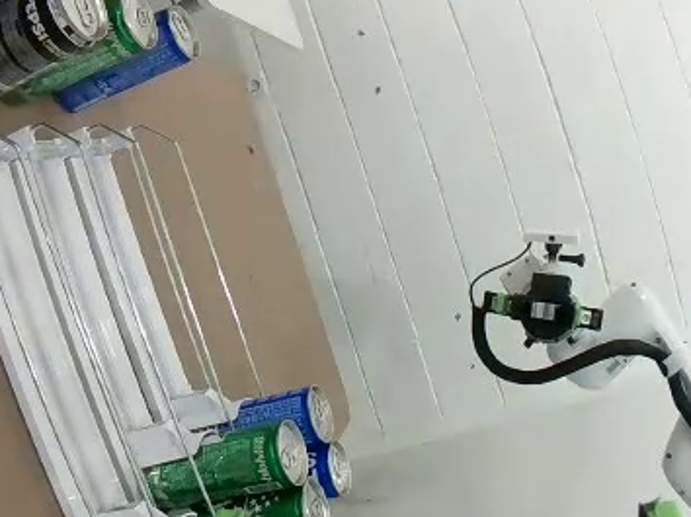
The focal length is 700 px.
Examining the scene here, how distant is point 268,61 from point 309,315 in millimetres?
1162

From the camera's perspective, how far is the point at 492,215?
195.1 cm

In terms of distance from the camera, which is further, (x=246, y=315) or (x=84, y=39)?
(x=246, y=315)

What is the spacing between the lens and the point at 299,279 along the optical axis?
1.078m

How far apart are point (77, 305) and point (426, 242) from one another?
5.041 feet

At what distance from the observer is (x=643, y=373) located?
6.114ft

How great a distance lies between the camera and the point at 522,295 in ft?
2.912

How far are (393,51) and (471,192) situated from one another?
45.4 cm

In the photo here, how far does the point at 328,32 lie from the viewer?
6.438ft

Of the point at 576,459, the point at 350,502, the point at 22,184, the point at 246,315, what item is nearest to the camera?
the point at 22,184

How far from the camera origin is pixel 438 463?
2.039 meters

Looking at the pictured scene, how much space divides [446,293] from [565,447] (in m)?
0.571

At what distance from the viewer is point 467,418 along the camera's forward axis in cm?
205.0

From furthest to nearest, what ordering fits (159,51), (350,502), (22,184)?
1. (350,502)
2. (159,51)
3. (22,184)

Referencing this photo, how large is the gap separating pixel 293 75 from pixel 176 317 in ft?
4.717

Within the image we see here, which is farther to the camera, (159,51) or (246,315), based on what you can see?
(246,315)

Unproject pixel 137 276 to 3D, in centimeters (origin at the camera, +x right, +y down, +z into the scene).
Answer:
(-19.5, 1.4, 64.2)

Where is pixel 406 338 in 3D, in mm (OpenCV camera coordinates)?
(182, 235, 2064)

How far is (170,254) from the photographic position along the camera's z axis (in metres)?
0.727

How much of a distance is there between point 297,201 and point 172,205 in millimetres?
1311

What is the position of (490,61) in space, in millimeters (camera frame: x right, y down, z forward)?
(399, -551, 1880)

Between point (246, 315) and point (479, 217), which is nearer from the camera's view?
point (246, 315)

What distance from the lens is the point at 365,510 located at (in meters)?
2.103
